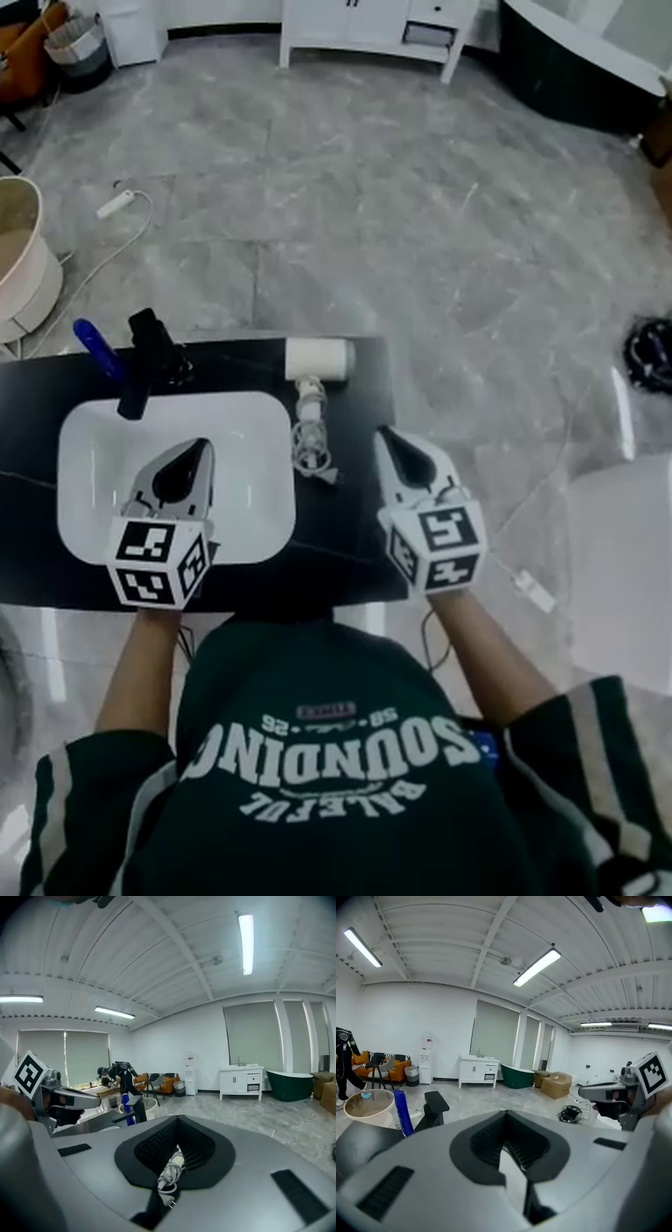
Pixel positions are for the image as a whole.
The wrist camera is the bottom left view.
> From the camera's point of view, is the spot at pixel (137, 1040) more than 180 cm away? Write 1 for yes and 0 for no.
1
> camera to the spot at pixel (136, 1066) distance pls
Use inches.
About 171.6 in.
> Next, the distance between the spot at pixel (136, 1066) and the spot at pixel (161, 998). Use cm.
I'd say 293.9 cm.
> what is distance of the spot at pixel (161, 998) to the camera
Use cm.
Estimated at 247.1 cm.
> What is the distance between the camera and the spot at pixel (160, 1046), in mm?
Somewhere near 3551 mm.
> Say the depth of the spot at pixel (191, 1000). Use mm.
Somewhere near 2590 mm.
